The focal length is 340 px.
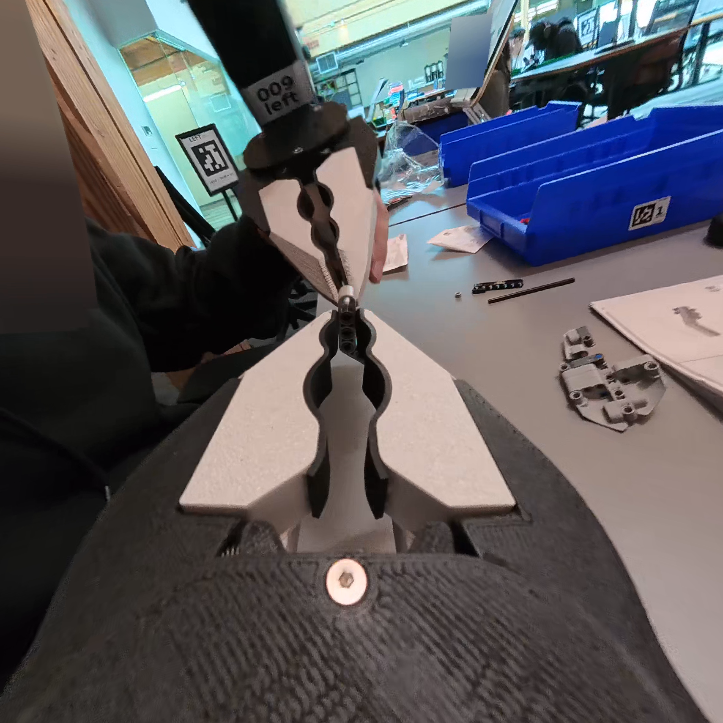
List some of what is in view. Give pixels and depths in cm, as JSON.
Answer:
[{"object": "small black lego beam", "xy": [347, 331], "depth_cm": 14.6}, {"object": "grey table", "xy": [490, 377], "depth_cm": 30.9}]

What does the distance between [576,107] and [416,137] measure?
34.2cm

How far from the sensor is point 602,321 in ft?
1.080

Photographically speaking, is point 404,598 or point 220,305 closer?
point 404,598

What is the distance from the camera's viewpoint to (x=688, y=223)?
0.422m

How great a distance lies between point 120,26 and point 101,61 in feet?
2.032

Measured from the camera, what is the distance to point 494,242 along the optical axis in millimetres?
528

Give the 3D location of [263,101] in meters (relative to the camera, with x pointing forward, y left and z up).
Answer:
(0.205, 0.062, 0.165)

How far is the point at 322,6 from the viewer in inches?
182.70

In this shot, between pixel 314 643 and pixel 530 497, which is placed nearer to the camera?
pixel 314 643

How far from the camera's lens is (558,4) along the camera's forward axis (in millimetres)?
4241

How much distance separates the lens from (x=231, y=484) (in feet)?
0.221

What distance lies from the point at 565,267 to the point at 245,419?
45.5 centimetres

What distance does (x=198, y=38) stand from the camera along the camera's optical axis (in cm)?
441.2

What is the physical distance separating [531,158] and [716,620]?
0.590m

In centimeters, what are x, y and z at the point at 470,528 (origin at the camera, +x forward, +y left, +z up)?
(6.2, -1.9, -2.9)

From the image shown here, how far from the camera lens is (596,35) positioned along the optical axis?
3203mm

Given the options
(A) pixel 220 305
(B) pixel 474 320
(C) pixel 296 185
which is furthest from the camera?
(B) pixel 474 320
